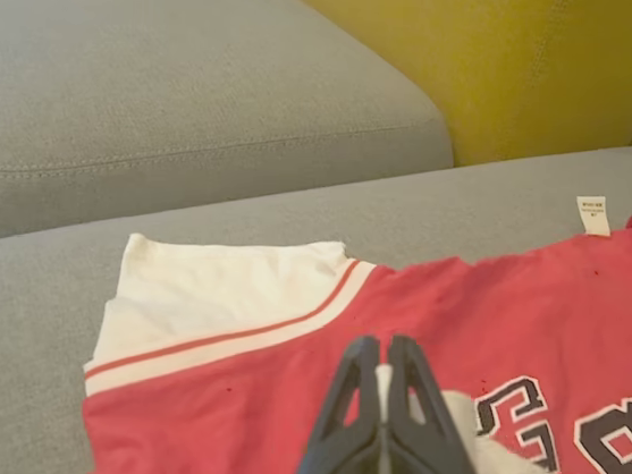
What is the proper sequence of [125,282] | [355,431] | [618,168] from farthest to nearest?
[618,168]
[125,282]
[355,431]

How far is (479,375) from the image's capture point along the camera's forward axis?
0.897 ft

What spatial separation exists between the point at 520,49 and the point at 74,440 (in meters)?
0.620

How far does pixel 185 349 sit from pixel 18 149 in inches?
12.77

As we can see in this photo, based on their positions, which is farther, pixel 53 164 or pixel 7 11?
pixel 7 11

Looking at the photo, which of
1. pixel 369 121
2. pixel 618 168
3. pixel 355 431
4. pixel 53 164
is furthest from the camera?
pixel 369 121

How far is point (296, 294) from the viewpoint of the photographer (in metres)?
0.308

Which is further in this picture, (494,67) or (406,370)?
(494,67)

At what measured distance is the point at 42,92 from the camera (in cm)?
54.0

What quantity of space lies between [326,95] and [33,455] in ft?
1.619

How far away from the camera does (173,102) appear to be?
56.4 cm

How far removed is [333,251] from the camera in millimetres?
333

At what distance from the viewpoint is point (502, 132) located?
0.709 meters

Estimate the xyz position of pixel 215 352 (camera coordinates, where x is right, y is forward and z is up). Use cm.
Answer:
(-4.6, 25.7, -5.3)

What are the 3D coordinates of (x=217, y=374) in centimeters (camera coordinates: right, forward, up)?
(-4.4, 24.8, -6.2)

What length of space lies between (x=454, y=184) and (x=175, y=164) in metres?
0.253

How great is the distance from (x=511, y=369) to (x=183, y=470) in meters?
0.168

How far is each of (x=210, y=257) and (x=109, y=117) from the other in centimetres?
25.3

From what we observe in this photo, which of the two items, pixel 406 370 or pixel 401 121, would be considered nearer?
pixel 406 370

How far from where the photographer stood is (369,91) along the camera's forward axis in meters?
0.672

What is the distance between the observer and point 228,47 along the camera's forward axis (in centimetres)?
66.6

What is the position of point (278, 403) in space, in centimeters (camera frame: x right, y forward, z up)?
(-1.7, 24.5, -7.4)

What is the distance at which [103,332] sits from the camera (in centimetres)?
26.2
